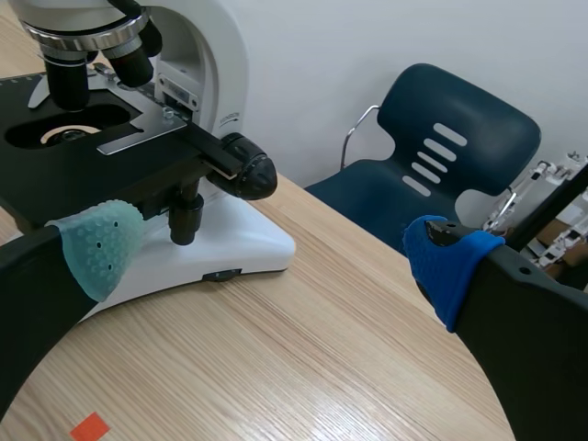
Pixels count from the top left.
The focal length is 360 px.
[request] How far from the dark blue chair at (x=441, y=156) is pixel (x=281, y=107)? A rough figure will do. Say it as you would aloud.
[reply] five hundred fifty-five millimetres
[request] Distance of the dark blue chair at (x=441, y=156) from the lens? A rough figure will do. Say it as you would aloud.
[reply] one thousand one hundred thirty-two millimetres
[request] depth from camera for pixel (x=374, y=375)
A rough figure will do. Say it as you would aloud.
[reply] three hundred seventy-two millimetres
